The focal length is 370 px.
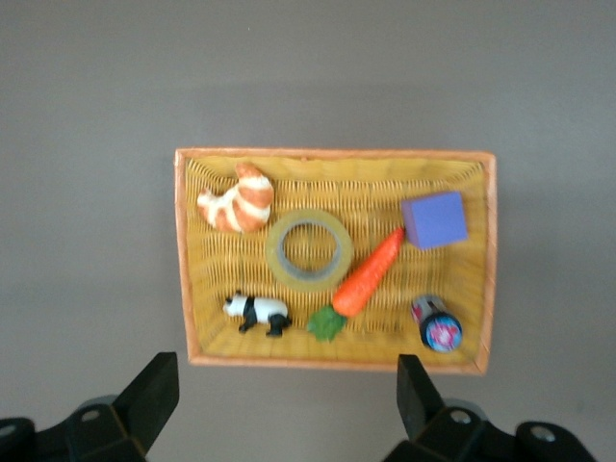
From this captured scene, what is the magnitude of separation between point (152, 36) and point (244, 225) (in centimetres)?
29.2

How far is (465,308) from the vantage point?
0.503 meters

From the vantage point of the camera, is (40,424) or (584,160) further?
(40,424)

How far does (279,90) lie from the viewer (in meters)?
0.511

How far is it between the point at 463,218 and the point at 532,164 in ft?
0.499

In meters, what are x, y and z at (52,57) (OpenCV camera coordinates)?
(-0.361, -0.248, 0.516)

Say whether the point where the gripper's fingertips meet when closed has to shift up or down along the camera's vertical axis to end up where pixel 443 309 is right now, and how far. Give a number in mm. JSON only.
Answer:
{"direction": "down", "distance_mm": 35}

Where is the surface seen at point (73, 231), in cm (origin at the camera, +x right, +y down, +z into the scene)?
(-35.2, -0.5, 54.8)

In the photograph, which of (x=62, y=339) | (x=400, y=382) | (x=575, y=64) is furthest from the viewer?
(x=62, y=339)

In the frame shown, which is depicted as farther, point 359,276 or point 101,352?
point 101,352

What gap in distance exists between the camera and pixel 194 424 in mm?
584

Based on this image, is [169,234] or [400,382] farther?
[169,234]

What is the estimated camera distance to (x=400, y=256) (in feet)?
1.731

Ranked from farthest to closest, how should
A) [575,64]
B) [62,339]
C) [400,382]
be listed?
[62,339]
[575,64]
[400,382]

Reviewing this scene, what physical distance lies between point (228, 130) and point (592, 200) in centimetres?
51.6

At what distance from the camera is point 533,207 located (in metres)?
0.519

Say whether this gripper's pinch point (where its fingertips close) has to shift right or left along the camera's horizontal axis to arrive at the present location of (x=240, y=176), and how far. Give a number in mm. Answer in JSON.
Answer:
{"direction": "left", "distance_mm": 81}

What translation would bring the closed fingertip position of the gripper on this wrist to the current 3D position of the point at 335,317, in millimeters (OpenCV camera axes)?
(44, 51, 351)

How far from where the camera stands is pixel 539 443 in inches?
3.62

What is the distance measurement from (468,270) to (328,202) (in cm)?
21.0

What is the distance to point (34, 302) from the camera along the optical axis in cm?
56.6

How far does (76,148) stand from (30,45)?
0.149 meters

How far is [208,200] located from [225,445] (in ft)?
1.279

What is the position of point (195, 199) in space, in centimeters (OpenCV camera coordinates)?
(-15.3, -4.7, 49.6)

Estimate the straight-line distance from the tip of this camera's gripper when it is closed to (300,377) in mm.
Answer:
431

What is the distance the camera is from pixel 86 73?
51.7 centimetres

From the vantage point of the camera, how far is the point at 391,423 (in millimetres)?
571
